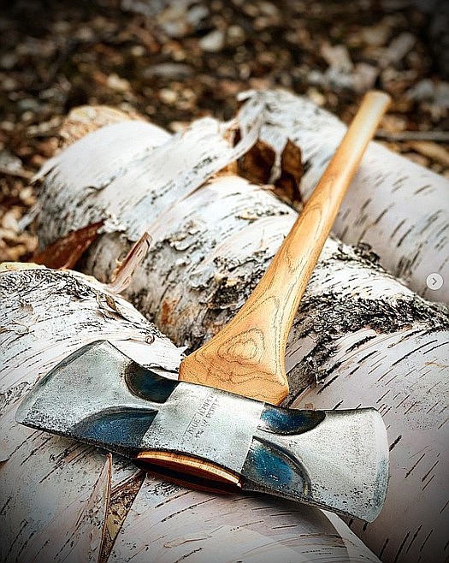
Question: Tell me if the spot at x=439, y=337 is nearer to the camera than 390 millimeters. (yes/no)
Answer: no

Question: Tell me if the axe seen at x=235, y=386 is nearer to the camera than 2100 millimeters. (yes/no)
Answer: yes

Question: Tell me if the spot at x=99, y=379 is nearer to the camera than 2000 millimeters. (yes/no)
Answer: yes

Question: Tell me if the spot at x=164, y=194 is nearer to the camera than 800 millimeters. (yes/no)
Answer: no

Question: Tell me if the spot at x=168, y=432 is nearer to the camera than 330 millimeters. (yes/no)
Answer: no

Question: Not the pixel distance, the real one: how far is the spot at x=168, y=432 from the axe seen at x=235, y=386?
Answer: roughly 99 millimeters

